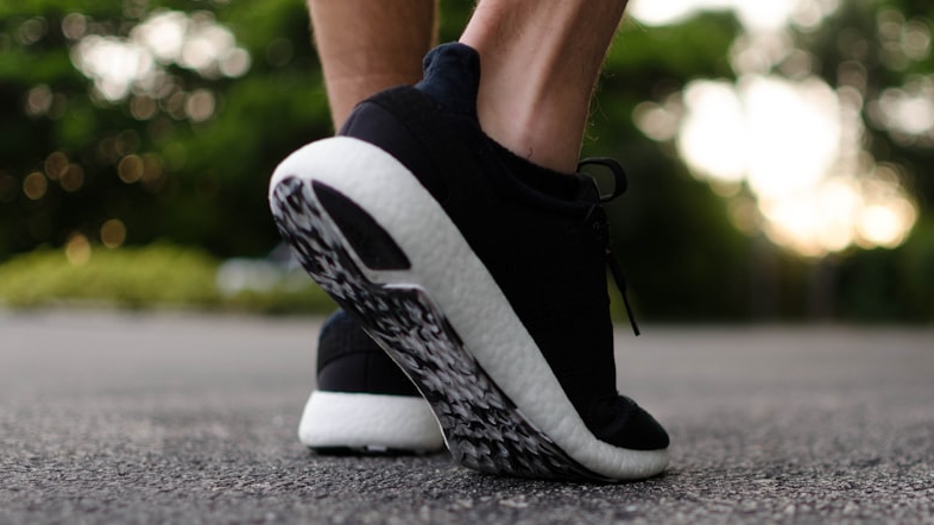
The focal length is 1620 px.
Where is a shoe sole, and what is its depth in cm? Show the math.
Pixel: (437, 315)
Edge pixels: (295, 155), (584, 479)
Apparent size = sqrt((584 - 295)^2 + (479 - 155)^2) = 434 px
Actual size ≈ 22.5 cm
Distance = focal length * actual size / apparent size = 1620 * 22.5 / 434 = 84.0 cm
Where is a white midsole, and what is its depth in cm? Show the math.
Pixel: (460, 293)
Edge pixels: (324, 140), (624, 475)
Apparent size = sqrt((624 - 324)^2 + (475 - 140)^2) = 450 px
Actual size ≈ 23.2 cm
Distance = focal length * actual size / apparent size = 1620 * 23.2 / 450 = 83.5 cm
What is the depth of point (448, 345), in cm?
83.7
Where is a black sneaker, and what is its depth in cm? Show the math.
Pixel: (473, 279)
Edge pixels: (355, 112), (619, 479)
Apparent size = sqrt((619 - 355)^2 + (479 - 112)^2) = 452 px
Actual size ≈ 23.9 cm
Distance = focal length * actual size / apparent size = 1620 * 23.9 / 452 = 85.7 cm
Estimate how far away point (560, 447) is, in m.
0.861
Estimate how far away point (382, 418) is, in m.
1.024
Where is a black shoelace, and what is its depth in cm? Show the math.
Pixel: (604, 228)
Edge pixels: (599, 157), (635, 335)
Apparent size = sqrt((635 - 599)^2 + (335 - 157)^2) = 182 px
Actual size ≈ 10.3 cm
Distance = focal length * actual size / apparent size = 1620 * 10.3 / 182 = 91.7 cm
